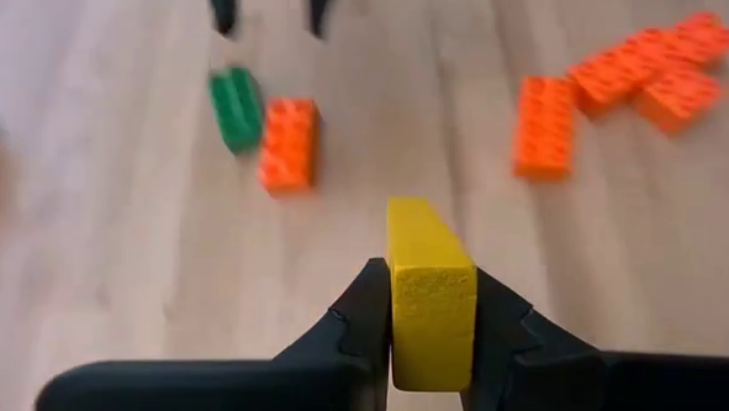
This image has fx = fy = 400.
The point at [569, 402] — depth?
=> 4.1 centimetres
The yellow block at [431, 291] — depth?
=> 7.4 centimetres
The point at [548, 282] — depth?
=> 22.5 centimetres
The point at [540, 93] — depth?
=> 25.1 centimetres
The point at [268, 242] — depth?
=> 26.4 centimetres
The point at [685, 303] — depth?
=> 20.8 centimetres
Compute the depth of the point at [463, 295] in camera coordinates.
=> 7.4 centimetres
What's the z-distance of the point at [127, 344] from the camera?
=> 25.3 centimetres
